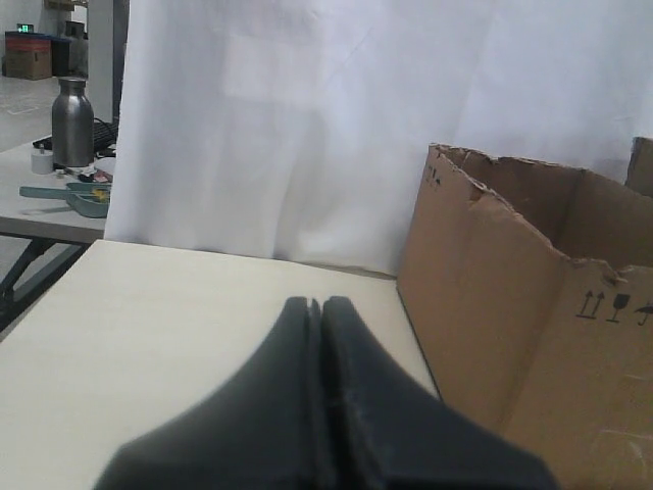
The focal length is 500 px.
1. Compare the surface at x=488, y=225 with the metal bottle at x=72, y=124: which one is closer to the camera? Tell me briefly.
The surface at x=488, y=225, I think.
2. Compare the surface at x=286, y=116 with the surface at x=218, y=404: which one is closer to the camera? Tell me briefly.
The surface at x=218, y=404, I think.
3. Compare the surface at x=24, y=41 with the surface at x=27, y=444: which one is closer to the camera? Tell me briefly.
The surface at x=27, y=444, I think.
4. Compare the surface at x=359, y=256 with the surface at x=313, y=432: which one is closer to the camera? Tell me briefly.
The surface at x=313, y=432, I think.
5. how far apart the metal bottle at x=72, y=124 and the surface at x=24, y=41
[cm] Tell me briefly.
~471.6 centimetres
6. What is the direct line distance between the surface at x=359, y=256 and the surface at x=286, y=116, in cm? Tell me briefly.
approx 21.0 centimetres
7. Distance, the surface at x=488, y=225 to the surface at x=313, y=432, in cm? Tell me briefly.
Around 36.4 centimetres, point to point.
